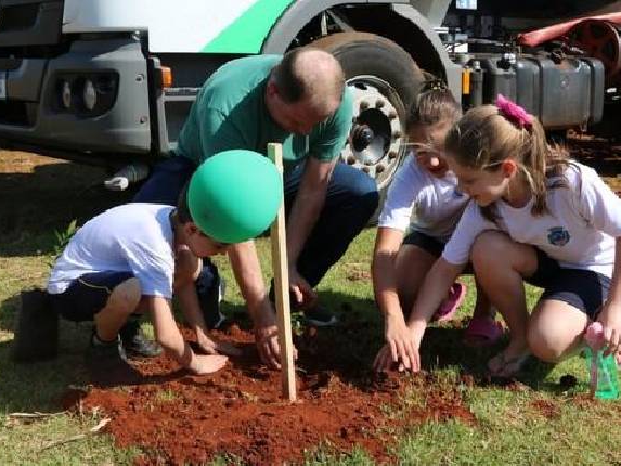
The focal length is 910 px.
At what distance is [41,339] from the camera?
3481 millimetres

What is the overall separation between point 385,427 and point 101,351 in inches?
52.8

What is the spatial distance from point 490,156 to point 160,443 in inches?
53.8

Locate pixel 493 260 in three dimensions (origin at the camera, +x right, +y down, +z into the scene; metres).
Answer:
(0.67, 0.10, 3.31)

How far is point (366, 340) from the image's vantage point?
3807 mm

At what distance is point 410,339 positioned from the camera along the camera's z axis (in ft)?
10.7

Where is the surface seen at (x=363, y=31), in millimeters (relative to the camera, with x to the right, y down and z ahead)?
(340, -1289, 5837)

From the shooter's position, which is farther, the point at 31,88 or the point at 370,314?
the point at 31,88

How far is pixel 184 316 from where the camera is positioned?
3940 mm

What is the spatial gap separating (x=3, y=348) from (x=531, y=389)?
209cm

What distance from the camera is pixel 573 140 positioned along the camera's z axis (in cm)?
1056

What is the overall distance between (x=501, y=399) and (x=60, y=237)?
2.88 metres

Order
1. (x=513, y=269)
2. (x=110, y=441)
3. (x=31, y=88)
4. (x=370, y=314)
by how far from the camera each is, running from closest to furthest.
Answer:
(x=110, y=441)
(x=513, y=269)
(x=370, y=314)
(x=31, y=88)

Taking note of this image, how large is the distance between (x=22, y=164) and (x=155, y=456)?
7.14 metres

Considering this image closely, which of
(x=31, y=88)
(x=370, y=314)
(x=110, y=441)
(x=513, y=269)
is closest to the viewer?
(x=110, y=441)

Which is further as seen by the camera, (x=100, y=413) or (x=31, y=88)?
(x=31, y=88)

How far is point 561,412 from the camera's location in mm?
3015

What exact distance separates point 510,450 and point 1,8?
4182 mm

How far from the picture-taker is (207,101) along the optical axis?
3607 mm

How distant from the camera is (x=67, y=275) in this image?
10.9 feet

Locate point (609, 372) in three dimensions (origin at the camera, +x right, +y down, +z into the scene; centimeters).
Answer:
(103, 48, 314)

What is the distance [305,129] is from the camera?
3.42m
